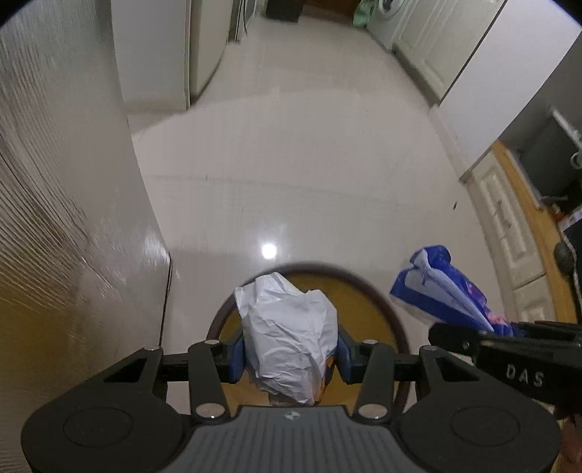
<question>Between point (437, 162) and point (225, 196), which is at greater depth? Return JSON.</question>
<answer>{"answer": "point (437, 162)"}</answer>
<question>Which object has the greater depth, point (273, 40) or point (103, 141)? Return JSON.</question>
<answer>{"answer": "point (273, 40)"}</answer>
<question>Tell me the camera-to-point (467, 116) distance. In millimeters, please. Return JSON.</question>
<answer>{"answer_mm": 921}</answer>
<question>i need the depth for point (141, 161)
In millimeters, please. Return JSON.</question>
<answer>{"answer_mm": 693}</answer>
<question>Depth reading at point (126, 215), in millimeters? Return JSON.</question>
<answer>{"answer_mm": 283}</answer>
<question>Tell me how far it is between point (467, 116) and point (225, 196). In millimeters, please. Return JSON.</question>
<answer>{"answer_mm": 1035}</answer>
